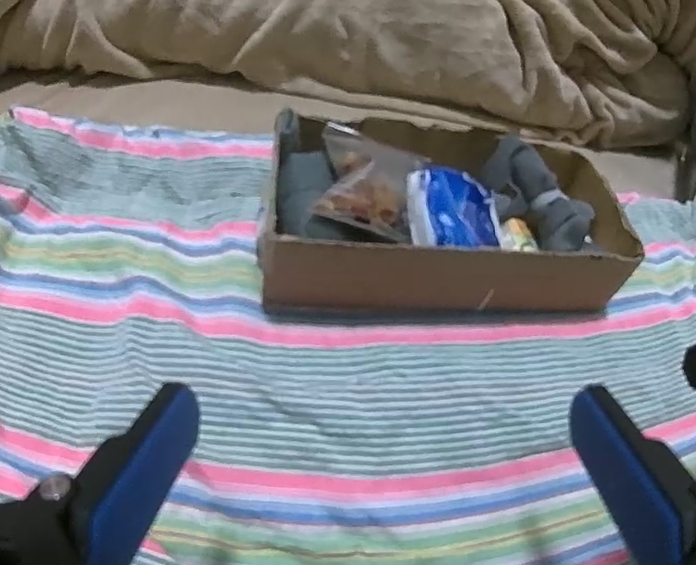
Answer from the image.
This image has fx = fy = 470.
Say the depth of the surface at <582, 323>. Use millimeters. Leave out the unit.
324
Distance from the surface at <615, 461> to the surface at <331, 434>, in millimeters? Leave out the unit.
183
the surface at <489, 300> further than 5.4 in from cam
yes
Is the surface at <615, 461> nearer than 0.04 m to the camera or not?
no
